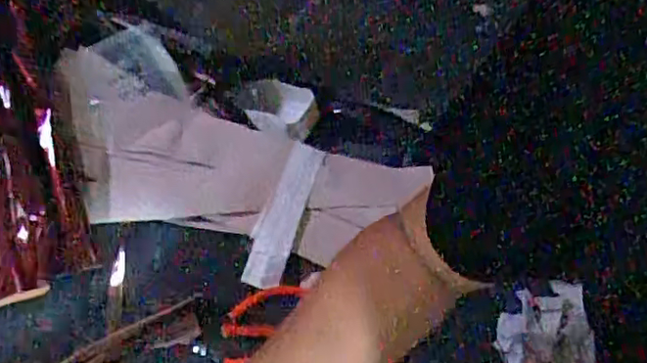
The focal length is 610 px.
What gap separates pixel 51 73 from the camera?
65.6cm

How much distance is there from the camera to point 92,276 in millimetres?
585

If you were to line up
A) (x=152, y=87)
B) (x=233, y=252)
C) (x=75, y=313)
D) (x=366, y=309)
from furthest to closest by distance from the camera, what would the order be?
(x=152, y=87)
(x=233, y=252)
(x=75, y=313)
(x=366, y=309)

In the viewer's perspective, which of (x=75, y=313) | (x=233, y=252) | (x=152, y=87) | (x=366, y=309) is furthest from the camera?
(x=152, y=87)

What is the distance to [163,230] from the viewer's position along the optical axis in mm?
629

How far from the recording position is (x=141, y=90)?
0.699m

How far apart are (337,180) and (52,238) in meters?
0.301

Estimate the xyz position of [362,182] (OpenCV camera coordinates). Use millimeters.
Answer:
(42, 1, 673)

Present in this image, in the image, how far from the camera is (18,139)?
61.4cm

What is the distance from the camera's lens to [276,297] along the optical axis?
0.611m

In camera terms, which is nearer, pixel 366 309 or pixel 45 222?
pixel 366 309

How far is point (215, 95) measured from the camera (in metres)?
0.740

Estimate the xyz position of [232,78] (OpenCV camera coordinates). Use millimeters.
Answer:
(-108, -122, 724)

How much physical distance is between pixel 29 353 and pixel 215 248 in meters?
0.200

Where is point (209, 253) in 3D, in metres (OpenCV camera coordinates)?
(-0.117, 0.075, 0.619)

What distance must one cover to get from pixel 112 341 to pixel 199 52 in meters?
0.343

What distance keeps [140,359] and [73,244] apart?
13.7 cm

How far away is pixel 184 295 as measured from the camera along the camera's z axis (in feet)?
1.958

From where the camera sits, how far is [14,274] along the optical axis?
0.564 meters

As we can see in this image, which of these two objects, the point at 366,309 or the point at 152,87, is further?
the point at 152,87

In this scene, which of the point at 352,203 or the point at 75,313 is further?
the point at 352,203

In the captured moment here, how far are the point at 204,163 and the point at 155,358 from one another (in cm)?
22.3

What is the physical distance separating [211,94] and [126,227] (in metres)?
0.202
